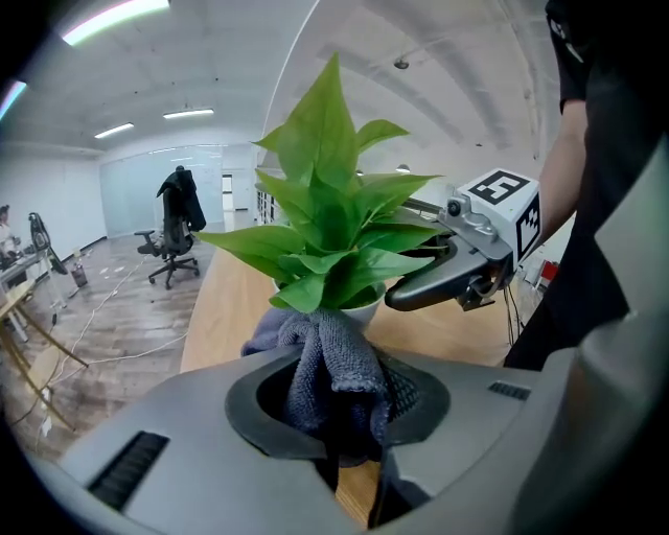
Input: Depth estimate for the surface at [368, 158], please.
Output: 605.3 centimetres
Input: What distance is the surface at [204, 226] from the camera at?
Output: 149.7 centimetres
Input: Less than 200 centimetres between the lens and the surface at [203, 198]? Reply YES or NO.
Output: NO
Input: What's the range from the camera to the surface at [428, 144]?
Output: 445.9 centimetres
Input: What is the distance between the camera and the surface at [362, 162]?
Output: 630.3 centimetres
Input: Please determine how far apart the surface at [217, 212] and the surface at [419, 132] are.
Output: 691.2 centimetres
